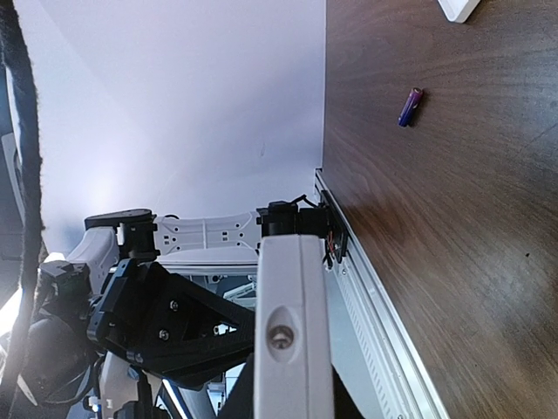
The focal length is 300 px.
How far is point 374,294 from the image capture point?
36.1 cm

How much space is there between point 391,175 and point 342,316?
1.006 ft

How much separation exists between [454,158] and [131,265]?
9.44 inches

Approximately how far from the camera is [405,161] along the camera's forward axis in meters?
0.272

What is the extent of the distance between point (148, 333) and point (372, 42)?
1.257 ft

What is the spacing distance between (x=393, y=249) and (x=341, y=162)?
24.4 centimetres

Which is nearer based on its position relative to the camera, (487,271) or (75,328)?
(487,271)

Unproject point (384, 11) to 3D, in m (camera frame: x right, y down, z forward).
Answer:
(0.116, -0.223, 0.273)

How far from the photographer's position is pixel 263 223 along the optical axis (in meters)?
0.530

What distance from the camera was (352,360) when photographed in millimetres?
438

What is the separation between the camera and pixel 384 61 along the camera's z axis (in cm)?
29.4

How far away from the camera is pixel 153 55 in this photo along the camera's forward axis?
1.986 ft

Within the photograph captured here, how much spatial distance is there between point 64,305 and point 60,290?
0.015 metres

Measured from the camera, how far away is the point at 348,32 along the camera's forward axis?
0.415 metres

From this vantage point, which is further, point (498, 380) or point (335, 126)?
point (335, 126)

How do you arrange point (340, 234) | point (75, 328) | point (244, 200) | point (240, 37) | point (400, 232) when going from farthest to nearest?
1. point (244, 200)
2. point (240, 37)
3. point (340, 234)
4. point (400, 232)
5. point (75, 328)

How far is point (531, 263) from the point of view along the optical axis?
11.7 cm

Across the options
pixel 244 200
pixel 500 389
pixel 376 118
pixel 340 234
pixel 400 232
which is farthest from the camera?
pixel 244 200

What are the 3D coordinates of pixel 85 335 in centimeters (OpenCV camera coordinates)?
(-16.0, 10.4, 18.8)

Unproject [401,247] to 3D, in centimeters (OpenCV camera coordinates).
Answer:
(12.2, 4.1, 28.8)

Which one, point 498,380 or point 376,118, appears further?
point 376,118

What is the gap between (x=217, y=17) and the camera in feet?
1.899

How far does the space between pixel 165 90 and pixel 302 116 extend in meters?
0.343
